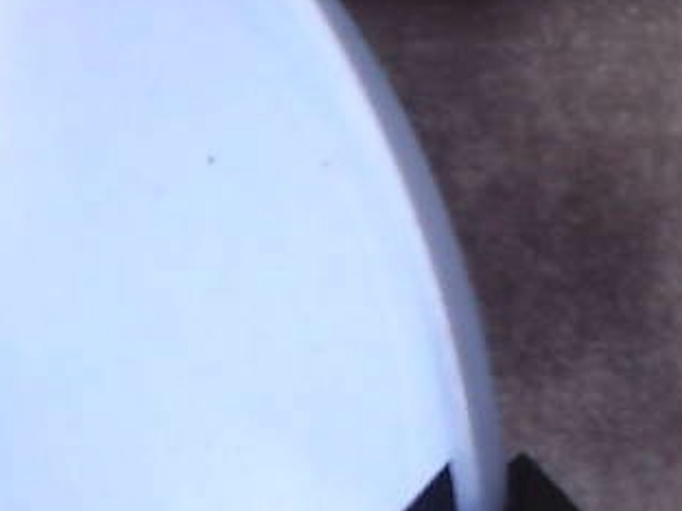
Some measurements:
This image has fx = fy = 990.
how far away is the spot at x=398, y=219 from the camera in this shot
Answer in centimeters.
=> It's about 9.3 centimeters away.
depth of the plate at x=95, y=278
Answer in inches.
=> I'd estimate 6.9 inches.
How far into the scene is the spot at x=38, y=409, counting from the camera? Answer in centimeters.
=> About 19.9 centimeters from the camera.
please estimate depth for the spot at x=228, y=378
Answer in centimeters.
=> Approximately 15.4 centimeters.
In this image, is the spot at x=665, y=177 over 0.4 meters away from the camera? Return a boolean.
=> false
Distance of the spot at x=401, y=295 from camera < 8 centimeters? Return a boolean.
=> false
